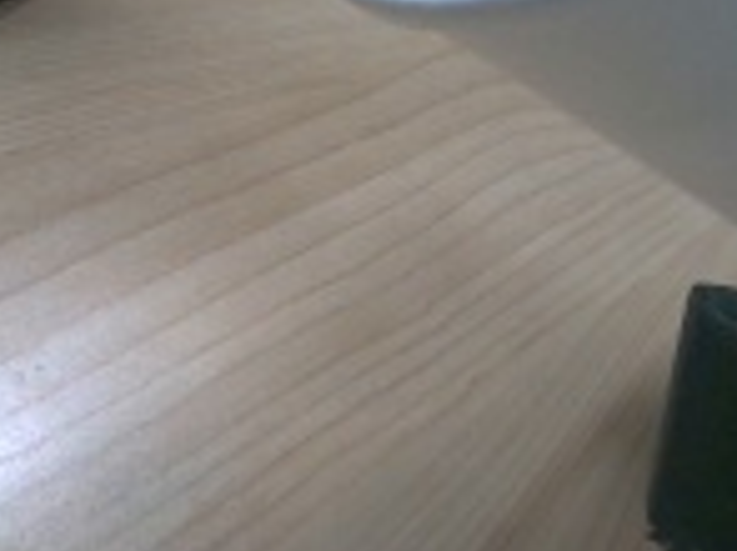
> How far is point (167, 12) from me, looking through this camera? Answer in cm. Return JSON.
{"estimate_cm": 27.3}
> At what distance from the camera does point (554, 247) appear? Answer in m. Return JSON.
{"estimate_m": 0.300}
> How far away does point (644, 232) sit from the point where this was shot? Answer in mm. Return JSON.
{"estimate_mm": 332}
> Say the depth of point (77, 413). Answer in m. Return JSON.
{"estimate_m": 0.180}
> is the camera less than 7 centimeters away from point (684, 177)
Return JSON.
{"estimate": false}
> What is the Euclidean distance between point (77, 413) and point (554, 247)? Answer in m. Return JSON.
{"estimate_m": 0.157}
